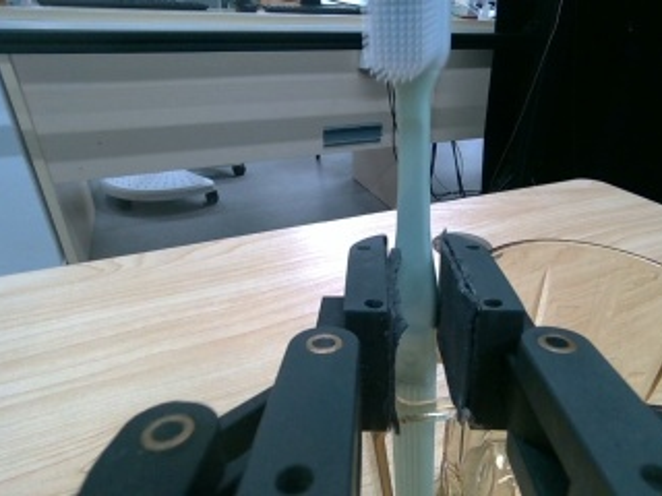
I'd like the distance from the camera to the toothbrush @ 416,207. (Unit: centimetres)
Approximately 9.4 cm.
Report the depth value at the surface at 340,56. (Unit: centimetres)
Approximately 136.3 cm.
Compute the depth of the surface at 1,321 in camera coordinates. (Unit: centimetres)
Approximately 28.3 cm.
Tell me whether the surface at 67,145 is closer to the camera than the surface at 385,263.
No.
what is the distance from camera to the surface at 458,176 minus the distance to the surface at 54,211
(Unit: centimetres)
Approximately 55.9 cm.
What's the distance to the surface at 108,269 from the camera position, in centimetres?
Approximately 33.5 cm.
